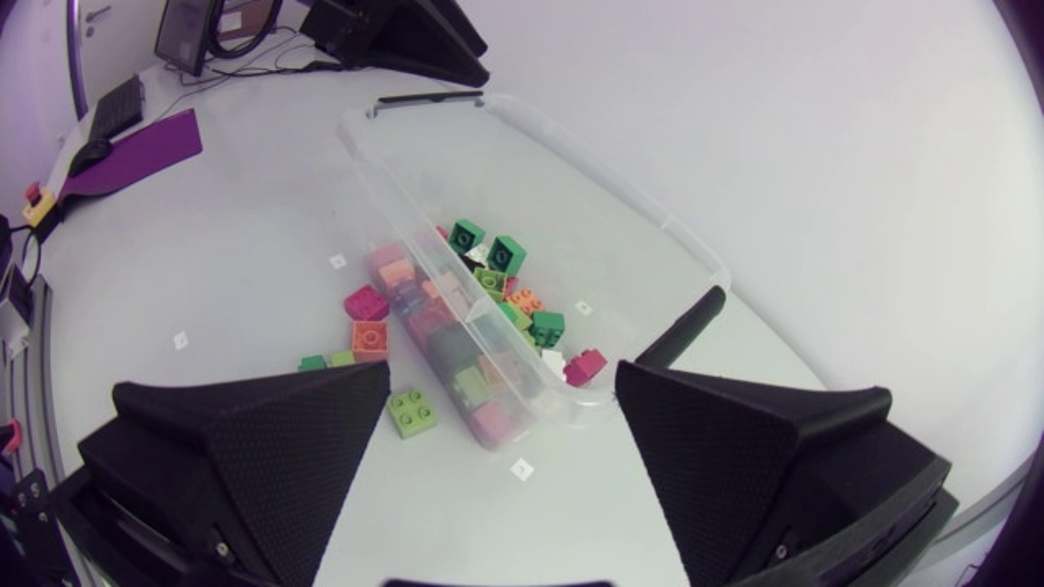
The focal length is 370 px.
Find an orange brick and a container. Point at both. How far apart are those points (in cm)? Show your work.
Orange brick: at (367, 331), depth ≈ 30.7 cm
Container: at (473, 160), depth ≈ 39.5 cm
Gap in the image plane ≈ 19.6 cm
Depth gap = 39.5 - 30.7 = 8.8 cm
Total distance = √(gap in the image plane² + depth gap²) = √(19.6² + 8.8²) = 21.5 cm
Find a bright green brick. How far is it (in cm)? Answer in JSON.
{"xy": [411, 410], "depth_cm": 27.4}
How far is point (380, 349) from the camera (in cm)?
31.0
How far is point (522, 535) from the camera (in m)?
0.240
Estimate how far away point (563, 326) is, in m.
0.350
